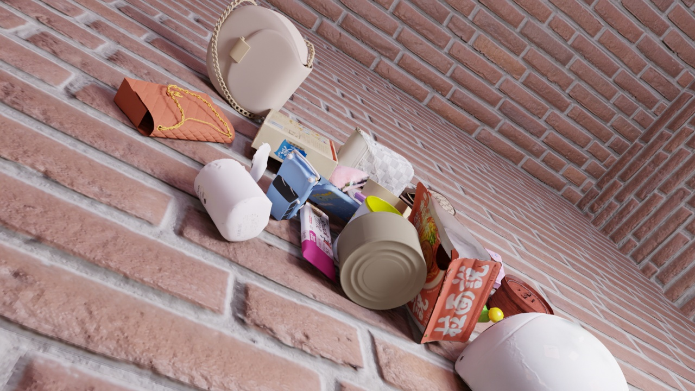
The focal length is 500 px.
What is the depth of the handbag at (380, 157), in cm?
114.7
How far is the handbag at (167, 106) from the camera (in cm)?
83.0
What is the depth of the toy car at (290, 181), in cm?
74.9
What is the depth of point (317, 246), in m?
0.789
